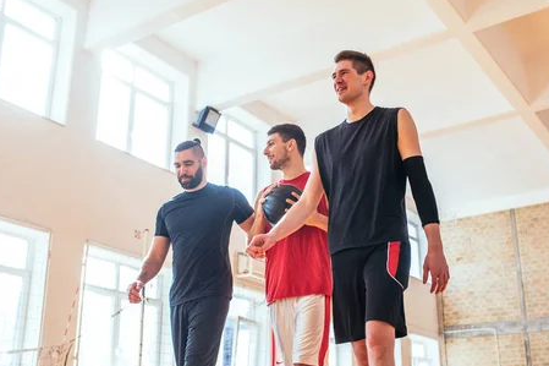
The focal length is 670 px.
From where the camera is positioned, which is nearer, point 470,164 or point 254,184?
point 254,184

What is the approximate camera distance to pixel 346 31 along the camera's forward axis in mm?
8200

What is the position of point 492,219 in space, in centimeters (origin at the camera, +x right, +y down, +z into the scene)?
(470, 79, 1434)

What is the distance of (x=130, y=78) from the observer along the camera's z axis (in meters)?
8.49

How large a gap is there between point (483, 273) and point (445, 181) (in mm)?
2255

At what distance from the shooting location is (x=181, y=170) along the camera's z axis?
3.88 m

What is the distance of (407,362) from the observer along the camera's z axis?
506 inches

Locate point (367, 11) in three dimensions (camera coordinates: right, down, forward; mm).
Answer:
(1103, -2029, 7948)

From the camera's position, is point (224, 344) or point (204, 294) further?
point (224, 344)

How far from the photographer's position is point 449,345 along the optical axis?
14.2 m

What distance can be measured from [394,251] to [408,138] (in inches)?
18.0

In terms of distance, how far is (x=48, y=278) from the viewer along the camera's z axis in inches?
254

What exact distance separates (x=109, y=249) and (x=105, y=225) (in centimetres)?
26

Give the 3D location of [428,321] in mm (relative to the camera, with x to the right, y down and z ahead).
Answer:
(3255, 2920, 13998)

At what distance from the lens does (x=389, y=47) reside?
308 inches

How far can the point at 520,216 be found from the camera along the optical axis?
1401 centimetres

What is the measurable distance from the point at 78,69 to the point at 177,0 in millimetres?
1415

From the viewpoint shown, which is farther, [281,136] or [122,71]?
[122,71]

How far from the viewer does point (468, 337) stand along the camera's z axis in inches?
553

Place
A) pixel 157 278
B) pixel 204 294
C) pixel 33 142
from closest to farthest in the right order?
pixel 204 294
pixel 33 142
pixel 157 278

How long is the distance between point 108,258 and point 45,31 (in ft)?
8.59

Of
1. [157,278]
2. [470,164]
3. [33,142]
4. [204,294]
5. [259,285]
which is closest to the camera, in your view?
[204,294]

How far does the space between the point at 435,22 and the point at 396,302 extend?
5.93 meters
